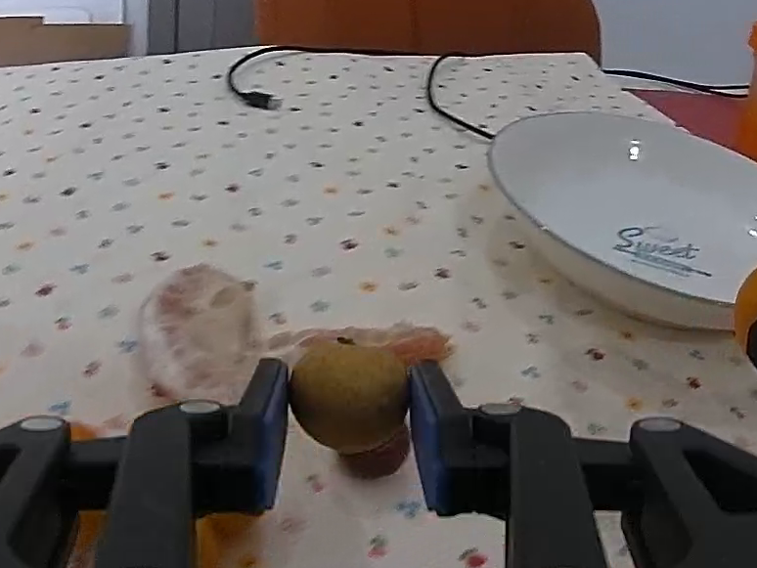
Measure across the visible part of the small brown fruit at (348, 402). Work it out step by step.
Physical size ≈ 2.2 cm
Edges: (346, 454), (351, 344)
Size in pixels = √((351 − 346)² + (454 − 344)²) = 110 px
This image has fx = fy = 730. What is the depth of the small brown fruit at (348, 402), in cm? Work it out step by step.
Distance from the camera = focal length × physical size ÷ size in pixels = 730 × 2.2 ÷ 110 = 14.6 cm
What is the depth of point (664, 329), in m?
0.323
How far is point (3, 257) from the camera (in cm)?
31.6
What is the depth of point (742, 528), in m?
0.064
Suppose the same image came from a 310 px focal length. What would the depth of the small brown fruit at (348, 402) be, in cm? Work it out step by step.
Distance from the camera = focal length × physical size ÷ size in pixels = 310 × 2.2 ÷ 110 = 6.2 cm
